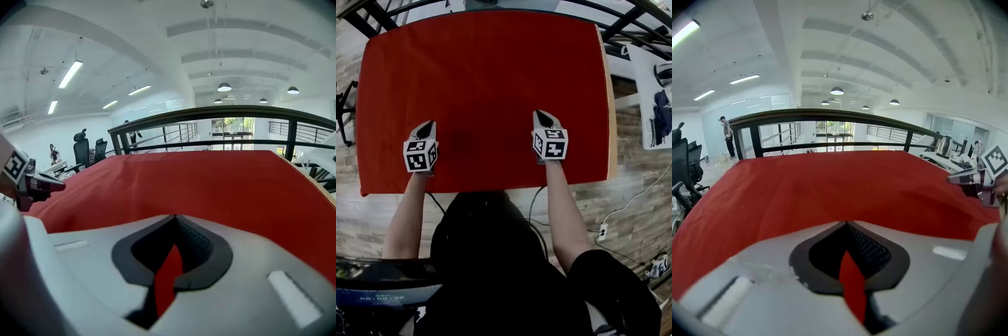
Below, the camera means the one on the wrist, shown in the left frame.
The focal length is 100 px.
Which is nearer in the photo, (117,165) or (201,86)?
(117,165)

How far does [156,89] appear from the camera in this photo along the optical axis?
14.591ft

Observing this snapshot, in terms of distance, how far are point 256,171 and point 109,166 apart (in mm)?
783

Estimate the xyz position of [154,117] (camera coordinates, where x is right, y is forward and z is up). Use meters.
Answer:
(-0.105, 0.695, 0.375)

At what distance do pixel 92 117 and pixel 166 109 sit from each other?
4.74 metres

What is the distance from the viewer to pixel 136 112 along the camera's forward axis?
18.346 feet

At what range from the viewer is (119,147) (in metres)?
1.02

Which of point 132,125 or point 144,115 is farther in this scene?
point 144,115

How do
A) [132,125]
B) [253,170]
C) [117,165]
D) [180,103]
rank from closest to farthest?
[253,170] → [117,165] → [132,125] → [180,103]

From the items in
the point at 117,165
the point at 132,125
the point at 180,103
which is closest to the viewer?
the point at 117,165

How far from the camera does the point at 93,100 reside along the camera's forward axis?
15.519 feet

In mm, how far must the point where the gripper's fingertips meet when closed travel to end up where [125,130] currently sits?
934

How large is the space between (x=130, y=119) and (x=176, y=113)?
6.48 metres

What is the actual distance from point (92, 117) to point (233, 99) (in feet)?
29.54

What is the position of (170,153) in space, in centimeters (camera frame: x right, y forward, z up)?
(1.4, 63.3, 9.1)

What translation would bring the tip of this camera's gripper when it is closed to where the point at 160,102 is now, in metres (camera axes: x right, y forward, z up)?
(-0.432, 4.804, 3.706)

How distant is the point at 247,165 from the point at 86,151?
5.822 ft

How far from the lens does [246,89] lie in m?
4.03

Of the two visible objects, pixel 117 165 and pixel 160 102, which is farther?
pixel 160 102

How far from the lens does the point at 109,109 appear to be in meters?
6.05

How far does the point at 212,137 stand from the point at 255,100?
4.17 metres

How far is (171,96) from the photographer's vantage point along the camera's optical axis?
14.836 feet

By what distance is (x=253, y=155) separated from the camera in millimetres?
397

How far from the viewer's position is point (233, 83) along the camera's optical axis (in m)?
3.92

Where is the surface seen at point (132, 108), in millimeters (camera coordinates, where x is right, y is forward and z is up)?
(-2335, 5651, 3775)

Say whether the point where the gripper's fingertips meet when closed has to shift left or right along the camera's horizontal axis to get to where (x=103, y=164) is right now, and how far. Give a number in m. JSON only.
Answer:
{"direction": "left", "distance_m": 0.496}
